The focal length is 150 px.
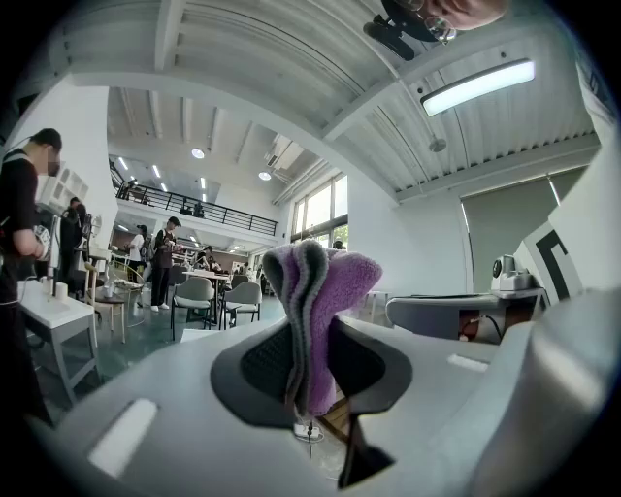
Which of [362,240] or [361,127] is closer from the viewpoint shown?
[361,127]

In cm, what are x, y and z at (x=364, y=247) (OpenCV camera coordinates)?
(126.4, 4.0, 326.7)

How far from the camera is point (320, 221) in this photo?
17.906ft

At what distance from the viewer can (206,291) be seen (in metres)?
1.457

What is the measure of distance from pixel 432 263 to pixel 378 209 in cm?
161.9

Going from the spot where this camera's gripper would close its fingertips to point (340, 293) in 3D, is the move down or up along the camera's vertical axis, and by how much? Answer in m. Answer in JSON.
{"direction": "up", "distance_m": 0.024}

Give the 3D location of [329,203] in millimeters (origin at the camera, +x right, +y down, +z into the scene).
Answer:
(723, -1543, 5231)

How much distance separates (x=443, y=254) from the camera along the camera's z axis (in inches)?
74.05

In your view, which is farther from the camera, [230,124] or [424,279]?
[230,124]

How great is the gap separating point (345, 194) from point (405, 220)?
2494 mm

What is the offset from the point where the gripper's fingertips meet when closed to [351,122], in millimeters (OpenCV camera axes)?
(437, -1352, 1141)

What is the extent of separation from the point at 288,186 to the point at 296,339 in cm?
698.7

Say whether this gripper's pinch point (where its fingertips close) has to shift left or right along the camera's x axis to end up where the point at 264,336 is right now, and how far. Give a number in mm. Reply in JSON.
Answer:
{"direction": "left", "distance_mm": 32}

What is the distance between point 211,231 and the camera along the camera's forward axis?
5.624 meters

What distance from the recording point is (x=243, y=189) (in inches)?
256.92

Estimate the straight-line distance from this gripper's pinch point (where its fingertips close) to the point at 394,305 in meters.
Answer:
0.086

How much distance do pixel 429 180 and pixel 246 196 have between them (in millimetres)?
7061

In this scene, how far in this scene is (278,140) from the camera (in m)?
4.389

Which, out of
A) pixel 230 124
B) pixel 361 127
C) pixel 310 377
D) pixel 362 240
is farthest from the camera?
pixel 230 124

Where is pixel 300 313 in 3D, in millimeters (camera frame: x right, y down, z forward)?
(-6, 40, 82)

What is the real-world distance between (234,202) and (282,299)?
7.484 metres

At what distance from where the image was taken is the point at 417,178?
2127mm

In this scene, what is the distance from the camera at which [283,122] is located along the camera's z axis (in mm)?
1262

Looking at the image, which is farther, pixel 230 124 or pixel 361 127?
pixel 230 124

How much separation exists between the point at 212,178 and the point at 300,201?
13.692 ft

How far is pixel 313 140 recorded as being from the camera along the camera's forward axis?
1.470 m

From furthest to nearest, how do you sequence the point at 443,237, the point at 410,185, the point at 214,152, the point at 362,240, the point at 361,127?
the point at 214,152, the point at 362,240, the point at 410,185, the point at 443,237, the point at 361,127
